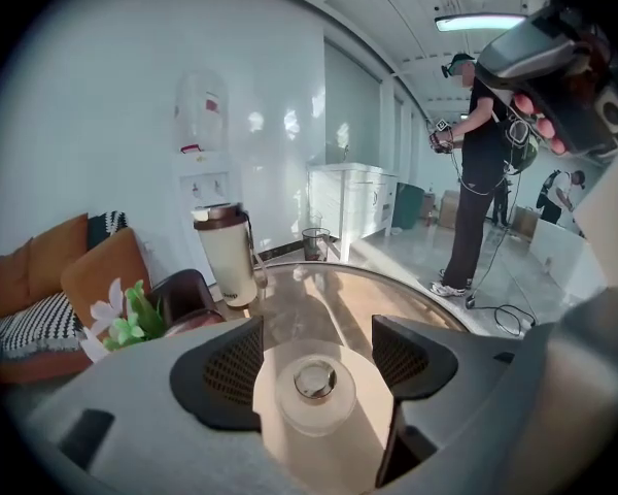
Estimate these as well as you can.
Which is closest to the camera between the point at column 449, row 229 and the brown lid at column 224, row 221? -> the brown lid at column 224, row 221
Estimate the distance from the camera to the point at column 308, row 227. Roughly is fine. -> approximately 158 cm
Depth check: which is nearer the camera, the point at column 249, row 305 or the point at column 233, row 130? -> the point at column 249, row 305
nearer the camera? the point at column 226, row 268 or the point at column 446, row 178 -> the point at column 226, row 268
How far is the point at column 352, row 177 from me, looking through this camera? Roughly is fine. -> approximately 105 cm
what is distance between the brown lid at column 224, row 221 and the point at column 233, row 130
Roughly is fine. -> approximately 109 cm
